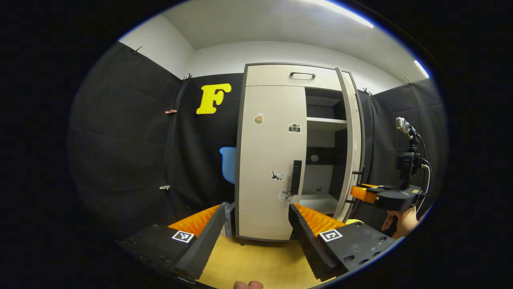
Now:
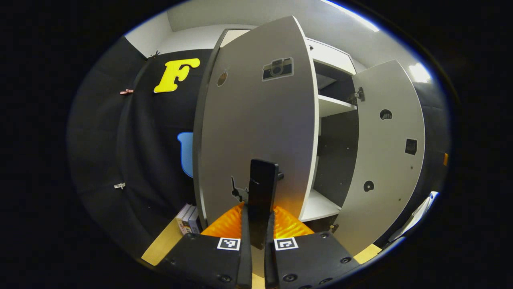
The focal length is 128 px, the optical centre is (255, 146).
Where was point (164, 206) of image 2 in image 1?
[202, 205]
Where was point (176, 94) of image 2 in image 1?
[216, 115]
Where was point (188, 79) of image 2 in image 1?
[224, 103]
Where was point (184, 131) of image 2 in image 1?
[225, 146]
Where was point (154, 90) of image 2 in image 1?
[197, 112]
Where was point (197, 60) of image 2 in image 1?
[228, 85]
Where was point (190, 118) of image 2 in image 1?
[229, 136]
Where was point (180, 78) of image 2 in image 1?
[217, 102]
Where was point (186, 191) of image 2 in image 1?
[224, 193]
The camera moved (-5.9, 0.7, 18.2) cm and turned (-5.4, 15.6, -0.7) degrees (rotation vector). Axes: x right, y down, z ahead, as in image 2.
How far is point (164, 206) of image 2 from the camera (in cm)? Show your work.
Same point in image 1: (202, 205)
Lens distortion: too large to triangulate
Depth by eye ~ 65.8 cm
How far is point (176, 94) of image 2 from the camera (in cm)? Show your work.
Same point in image 1: (216, 115)
Lens distortion: too large to triangulate
Depth by eye ~ 61.8 cm
